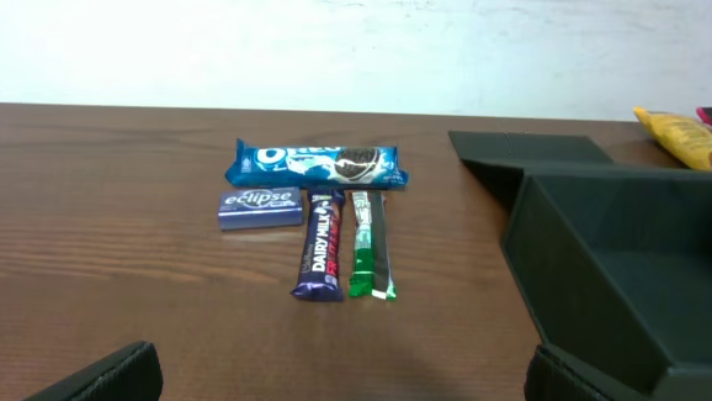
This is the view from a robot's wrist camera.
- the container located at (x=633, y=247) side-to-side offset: 266mm to the right
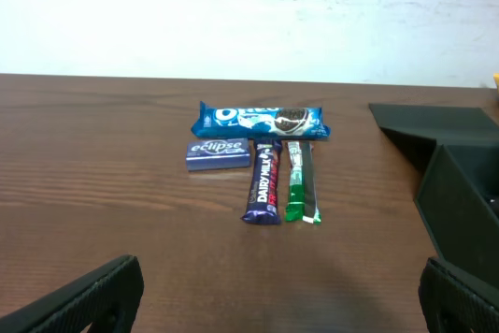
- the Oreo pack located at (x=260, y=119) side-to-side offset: 26mm to the left
